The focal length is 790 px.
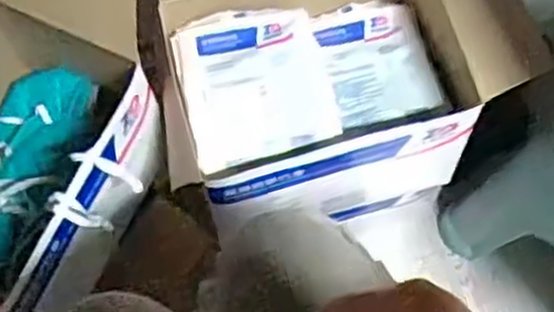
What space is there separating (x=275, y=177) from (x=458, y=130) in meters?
0.17

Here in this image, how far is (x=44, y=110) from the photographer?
804 mm

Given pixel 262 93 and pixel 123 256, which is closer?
pixel 262 93

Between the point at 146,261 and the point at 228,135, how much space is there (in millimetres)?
194

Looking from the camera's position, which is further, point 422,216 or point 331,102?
point 422,216

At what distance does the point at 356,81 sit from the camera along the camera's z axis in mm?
776

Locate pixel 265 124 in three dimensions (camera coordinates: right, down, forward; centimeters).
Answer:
(-1.1, -2.9, 72.6)

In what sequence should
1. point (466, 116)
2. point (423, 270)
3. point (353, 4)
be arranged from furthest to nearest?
point (423, 270) > point (353, 4) > point (466, 116)

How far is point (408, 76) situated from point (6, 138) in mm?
429

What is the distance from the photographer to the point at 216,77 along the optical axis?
744 mm

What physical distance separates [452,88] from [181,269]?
1.110 feet

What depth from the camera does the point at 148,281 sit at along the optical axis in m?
0.83

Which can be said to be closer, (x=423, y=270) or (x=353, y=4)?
(x=353, y=4)

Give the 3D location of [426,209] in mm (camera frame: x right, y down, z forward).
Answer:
(191, 68, 1008)

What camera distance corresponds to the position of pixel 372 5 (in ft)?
2.67

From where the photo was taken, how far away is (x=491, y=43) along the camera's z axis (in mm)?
735

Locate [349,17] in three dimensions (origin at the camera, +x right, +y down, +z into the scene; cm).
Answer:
(7.5, -14.3, 81.6)

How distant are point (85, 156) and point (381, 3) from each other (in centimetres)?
34.6

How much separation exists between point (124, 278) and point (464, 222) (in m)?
0.42

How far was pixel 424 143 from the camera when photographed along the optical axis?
716 mm

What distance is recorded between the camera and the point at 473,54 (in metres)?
0.71

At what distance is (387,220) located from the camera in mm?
1027

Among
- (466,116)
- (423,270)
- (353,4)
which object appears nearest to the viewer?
(466,116)
